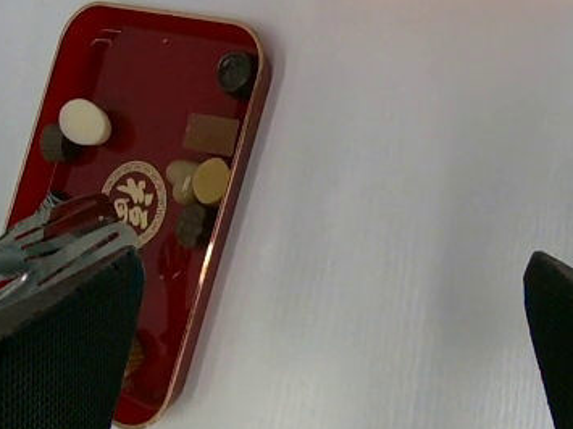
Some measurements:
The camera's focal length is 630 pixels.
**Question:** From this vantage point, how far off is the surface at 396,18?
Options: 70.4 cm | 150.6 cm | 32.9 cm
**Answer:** 32.9 cm

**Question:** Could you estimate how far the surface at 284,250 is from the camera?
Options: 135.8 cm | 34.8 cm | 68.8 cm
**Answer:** 34.8 cm

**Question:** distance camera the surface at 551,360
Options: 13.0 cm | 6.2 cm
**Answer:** 13.0 cm

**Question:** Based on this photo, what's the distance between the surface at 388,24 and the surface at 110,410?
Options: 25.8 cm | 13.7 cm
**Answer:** 25.8 cm

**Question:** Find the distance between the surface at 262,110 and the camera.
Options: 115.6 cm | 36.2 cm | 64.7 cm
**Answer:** 36.2 cm

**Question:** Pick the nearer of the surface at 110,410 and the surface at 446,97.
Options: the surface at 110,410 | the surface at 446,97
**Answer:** the surface at 110,410

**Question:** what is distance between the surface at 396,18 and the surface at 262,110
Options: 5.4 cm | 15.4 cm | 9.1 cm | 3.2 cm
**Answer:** 9.1 cm

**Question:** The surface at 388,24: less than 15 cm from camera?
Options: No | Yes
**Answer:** No

